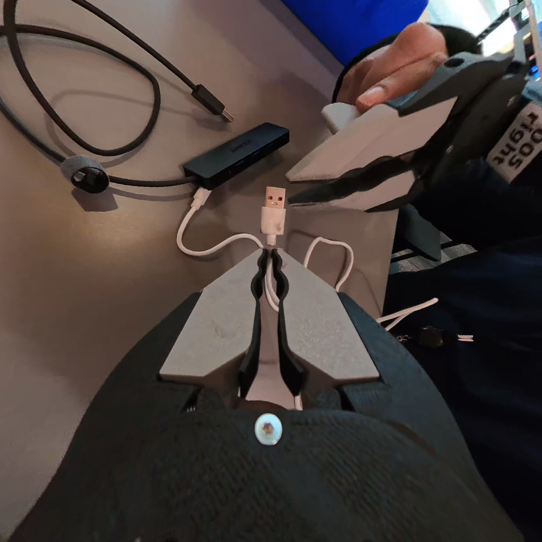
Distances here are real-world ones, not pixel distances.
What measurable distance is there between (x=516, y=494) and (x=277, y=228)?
13.30 inches

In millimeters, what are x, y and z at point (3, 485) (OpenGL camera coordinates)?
(-135, -108, -115)

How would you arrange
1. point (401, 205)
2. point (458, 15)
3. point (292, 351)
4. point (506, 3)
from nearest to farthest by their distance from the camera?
point (292, 351) → point (401, 205) → point (458, 15) → point (506, 3)

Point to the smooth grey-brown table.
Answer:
(58, 293)

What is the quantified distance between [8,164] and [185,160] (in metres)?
0.11

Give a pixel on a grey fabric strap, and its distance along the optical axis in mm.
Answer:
(72, 165), 134 mm

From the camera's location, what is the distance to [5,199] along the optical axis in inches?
5.35

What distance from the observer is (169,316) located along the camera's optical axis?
0.08 m

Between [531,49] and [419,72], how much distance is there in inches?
113.98

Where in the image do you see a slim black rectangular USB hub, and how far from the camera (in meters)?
(237, 155), 0.191 meters

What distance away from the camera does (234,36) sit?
9.59 inches

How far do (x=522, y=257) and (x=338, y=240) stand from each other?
260 millimetres

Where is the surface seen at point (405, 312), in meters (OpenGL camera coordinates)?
(0.162, -0.050, -0.274)

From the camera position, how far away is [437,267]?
380 millimetres

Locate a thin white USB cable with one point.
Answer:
[181,232]

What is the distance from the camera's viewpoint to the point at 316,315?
8.4cm

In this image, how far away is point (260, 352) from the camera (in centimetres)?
19.1

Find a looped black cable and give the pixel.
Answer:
[88,96]

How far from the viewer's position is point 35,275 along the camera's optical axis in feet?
0.45

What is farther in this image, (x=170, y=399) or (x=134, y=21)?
(x=134, y=21)

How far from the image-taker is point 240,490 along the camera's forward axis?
0.136 ft
